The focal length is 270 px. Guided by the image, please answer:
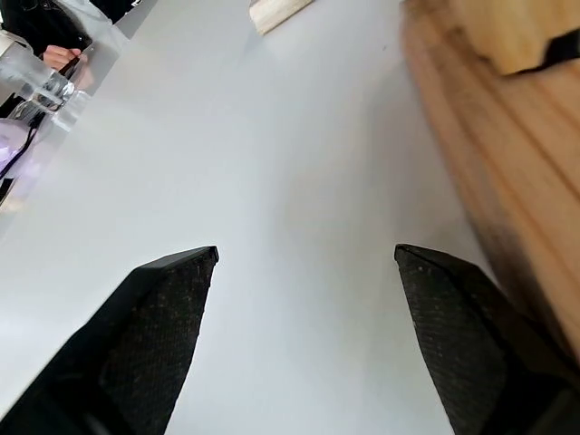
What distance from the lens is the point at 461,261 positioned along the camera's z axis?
0.071m

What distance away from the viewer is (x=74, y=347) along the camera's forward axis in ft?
0.172

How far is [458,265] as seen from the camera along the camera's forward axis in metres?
0.069

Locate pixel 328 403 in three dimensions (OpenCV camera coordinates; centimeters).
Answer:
(1.1, 5.7, 9.3)

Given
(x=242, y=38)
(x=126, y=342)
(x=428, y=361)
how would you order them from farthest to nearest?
1. (x=242, y=38)
2. (x=428, y=361)
3. (x=126, y=342)

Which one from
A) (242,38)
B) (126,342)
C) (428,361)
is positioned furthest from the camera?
(242,38)

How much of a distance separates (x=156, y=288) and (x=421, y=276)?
2.75 inches

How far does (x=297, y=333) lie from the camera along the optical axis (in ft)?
0.361

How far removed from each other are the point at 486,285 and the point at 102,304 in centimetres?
8.5

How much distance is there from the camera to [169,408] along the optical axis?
68 mm

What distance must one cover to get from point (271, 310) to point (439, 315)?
70 mm

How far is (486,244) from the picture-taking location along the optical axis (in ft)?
0.283

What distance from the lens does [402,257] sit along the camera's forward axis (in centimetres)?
8.9

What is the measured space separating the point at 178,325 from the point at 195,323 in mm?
11

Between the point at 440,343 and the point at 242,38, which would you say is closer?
the point at 440,343

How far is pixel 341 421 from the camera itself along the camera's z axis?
0.289 feet

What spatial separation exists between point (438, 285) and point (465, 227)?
0.033 metres

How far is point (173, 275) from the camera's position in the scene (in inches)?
2.83

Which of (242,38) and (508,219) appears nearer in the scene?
(508,219)

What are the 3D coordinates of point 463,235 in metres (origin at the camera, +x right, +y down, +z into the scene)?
(0.055, 0.000, 0.091)

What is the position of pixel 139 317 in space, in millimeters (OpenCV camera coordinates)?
(-33, 18, 58)

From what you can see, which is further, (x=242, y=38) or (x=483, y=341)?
(x=242, y=38)

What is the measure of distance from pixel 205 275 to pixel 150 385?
36 millimetres
